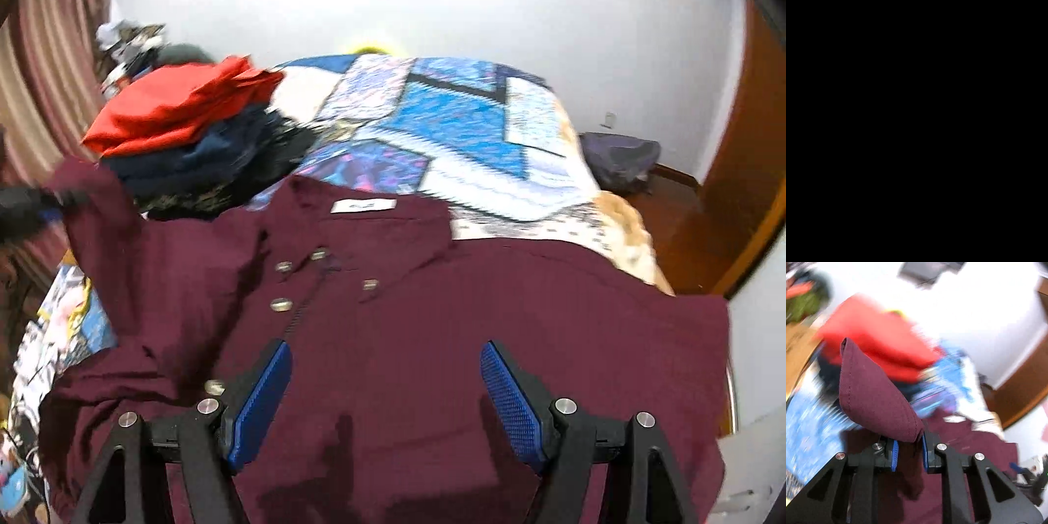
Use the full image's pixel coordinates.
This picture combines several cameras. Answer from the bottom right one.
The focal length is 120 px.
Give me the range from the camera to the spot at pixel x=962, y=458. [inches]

Somewhere near 2.7 inches.

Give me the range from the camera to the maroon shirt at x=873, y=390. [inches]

Somewhere near 2.6 inches.

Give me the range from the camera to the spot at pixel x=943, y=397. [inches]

Somewhere near 17.3 inches.

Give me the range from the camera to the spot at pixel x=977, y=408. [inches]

Somewhere near 23.8 inches.

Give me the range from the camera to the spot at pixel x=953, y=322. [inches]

Somewhere near 50.0 inches.

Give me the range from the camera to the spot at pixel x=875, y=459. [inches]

Somewhere near 2.6 inches.

